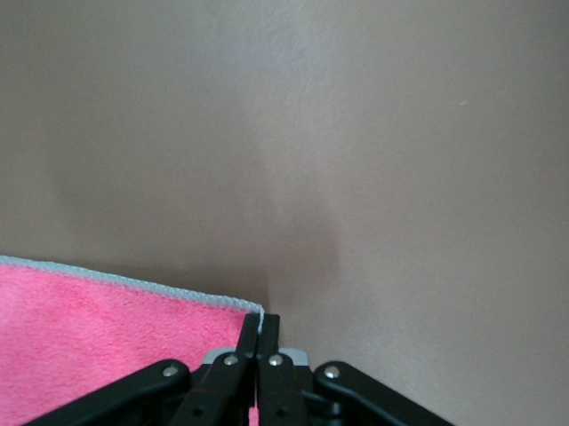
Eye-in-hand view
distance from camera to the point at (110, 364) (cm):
17.4
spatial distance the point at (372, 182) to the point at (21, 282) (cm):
18.3
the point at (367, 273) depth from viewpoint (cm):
17.1
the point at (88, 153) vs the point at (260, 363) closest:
point at (260, 363)
